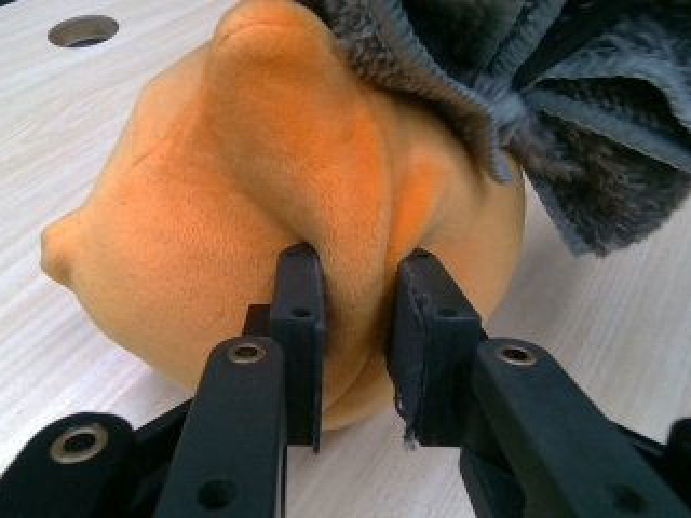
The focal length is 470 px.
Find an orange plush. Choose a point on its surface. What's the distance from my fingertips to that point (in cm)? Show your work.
Where the fingertips would meet: at (353, 290), depth ≈ 11.4 cm
Orange plush: at (277, 156), depth ≈ 9.2 cm
Forward = object depth - fingertip depth = 9.2 - 11.4 = -2.2 cm
Right of the fingertips ≈ -1.7 cm
Down from the fingertips ≈ -2.8 cm
Straight-line distance = √(forward² + right² + down²) = √((-2.2)² + (-1.7)² + (-2.8)²) = 3.9 cm
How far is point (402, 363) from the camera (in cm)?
8.8
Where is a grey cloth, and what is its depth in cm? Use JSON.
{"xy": [638, 115], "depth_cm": 10.5}
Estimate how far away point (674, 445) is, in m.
0.06
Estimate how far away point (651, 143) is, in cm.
10.6
